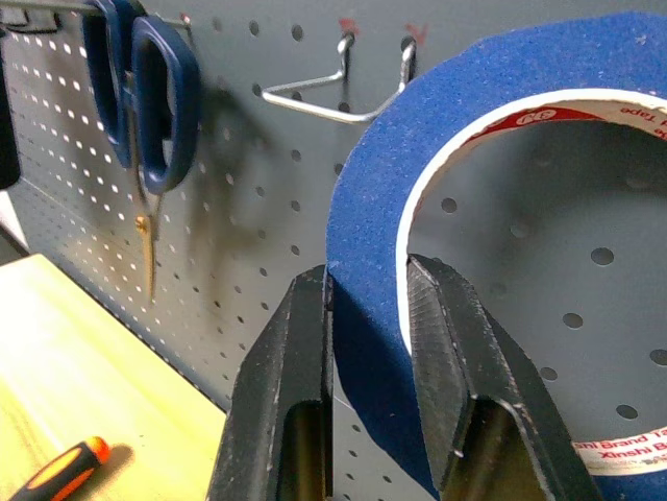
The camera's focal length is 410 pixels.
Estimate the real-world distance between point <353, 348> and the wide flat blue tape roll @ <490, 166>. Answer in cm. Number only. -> 7.6
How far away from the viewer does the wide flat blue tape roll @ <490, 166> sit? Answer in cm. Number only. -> 13.0
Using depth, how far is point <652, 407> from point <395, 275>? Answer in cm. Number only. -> 10.5
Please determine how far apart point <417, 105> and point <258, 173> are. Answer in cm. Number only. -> 11.8
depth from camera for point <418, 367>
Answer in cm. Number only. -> 8.0
